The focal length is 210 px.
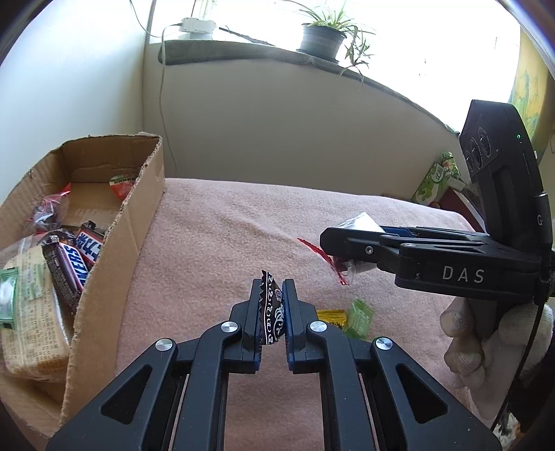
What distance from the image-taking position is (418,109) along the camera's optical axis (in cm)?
55.6

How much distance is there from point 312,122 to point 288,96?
0.371 feet

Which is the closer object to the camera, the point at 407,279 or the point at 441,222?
the point at 407,279

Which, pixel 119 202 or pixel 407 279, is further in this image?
pixel 119 202

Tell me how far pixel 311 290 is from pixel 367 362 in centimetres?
10.9

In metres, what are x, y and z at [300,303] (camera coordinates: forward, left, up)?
(0.100, -0.013, -0.036)

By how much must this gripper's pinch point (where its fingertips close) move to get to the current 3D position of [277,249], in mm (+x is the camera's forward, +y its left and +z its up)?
(61, -4, 18)

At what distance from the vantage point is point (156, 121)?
19.90 inches

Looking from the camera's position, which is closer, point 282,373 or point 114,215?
point 282,373

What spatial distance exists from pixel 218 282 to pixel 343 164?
69.1cm

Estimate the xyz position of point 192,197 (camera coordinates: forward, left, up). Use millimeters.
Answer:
(213, 86, 35)

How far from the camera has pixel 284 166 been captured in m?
0.694

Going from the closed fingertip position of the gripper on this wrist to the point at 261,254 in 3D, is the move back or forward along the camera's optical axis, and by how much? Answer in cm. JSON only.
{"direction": "forward", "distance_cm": 5.4}

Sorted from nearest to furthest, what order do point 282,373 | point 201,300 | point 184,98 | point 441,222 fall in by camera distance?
point 282,373 < point 201,300 < point 441,222 < point 184,98

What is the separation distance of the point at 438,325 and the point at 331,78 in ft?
2.085

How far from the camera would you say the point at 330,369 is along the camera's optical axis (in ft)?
0.178

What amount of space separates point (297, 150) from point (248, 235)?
1.771 ft

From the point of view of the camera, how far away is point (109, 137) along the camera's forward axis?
16.5 cm

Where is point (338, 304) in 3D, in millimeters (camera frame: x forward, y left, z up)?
(166, -55, -61)

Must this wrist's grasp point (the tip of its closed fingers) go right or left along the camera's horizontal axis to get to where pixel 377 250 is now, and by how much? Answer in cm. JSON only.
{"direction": "right", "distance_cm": 5.7}

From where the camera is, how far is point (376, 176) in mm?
775

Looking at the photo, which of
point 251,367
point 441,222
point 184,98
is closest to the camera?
point 251,367

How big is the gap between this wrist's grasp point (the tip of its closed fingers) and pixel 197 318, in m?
0.059

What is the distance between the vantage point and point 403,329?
0.513ft

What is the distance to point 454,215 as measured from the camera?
0.354 meters

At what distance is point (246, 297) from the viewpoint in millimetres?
154

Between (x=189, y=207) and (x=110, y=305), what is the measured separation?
0.426 ft
